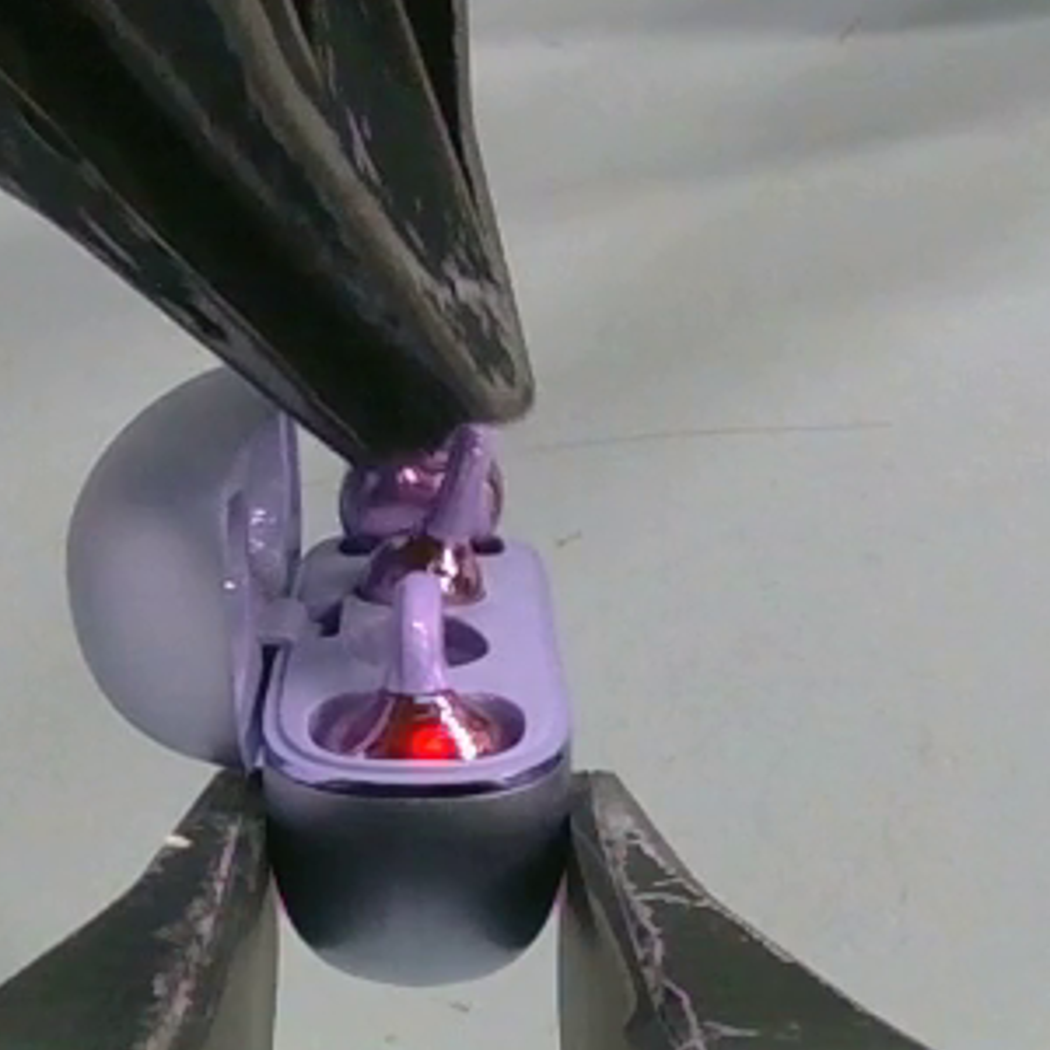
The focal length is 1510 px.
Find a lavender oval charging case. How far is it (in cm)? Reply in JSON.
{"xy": [239, 638], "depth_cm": 12.8}
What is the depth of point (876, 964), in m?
0.352
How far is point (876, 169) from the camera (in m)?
0.454
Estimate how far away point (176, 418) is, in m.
0.140
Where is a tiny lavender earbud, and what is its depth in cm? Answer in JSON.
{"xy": [414, 722], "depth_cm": 12.7}
